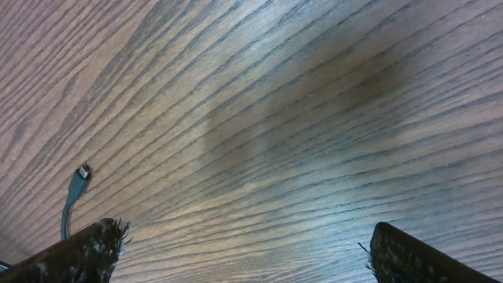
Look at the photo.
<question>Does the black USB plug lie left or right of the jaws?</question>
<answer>Left</answer>
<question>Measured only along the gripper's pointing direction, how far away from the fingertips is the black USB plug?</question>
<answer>Approximately 10.0 centimetres</answer>
